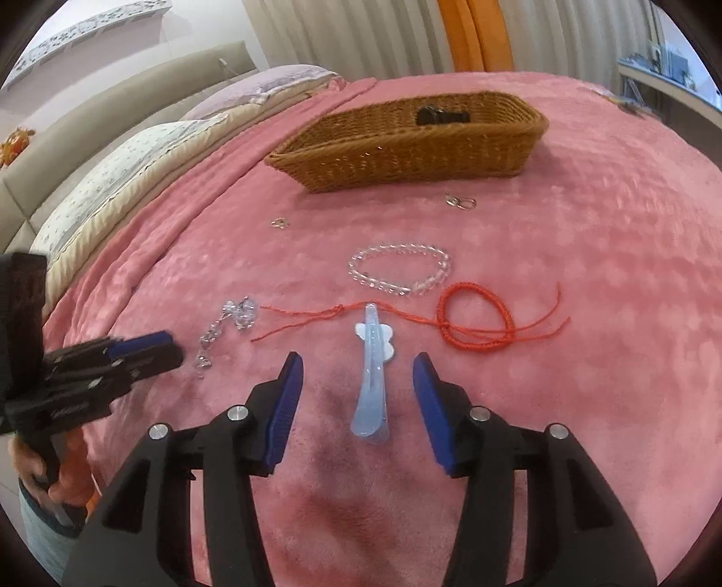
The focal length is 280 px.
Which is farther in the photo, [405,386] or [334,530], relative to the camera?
[405,386]

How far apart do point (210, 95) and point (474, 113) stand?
57.63 inches

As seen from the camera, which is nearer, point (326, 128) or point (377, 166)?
point (377, 166)

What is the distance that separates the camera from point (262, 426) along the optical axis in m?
0.073

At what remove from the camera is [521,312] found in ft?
0.429

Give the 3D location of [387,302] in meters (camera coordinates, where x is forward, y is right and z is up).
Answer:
(0.163, 0.016, -0.005)

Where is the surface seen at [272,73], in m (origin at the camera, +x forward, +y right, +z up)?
(0.845, -0.364, 0.913)

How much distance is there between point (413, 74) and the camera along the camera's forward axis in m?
1.448

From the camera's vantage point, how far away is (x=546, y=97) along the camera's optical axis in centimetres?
42.5

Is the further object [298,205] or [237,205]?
[237,205]

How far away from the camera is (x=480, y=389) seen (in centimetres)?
11.2

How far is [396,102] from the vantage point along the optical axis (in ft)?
1.049

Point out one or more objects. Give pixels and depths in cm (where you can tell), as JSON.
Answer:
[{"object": "wicker basket", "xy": [406, 145], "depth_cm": 21.0}, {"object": "red cord bracelet", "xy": [474, 321]}, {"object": "pale blue hair clip", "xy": [373, 375], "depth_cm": 12.8}, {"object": "clear bead bracelet", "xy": [400, 271]}]

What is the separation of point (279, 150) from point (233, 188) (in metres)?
0.194

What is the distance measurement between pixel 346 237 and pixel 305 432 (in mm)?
151

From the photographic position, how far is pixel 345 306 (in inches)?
6.68

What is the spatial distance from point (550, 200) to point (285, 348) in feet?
0.759

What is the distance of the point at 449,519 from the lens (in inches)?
3.07
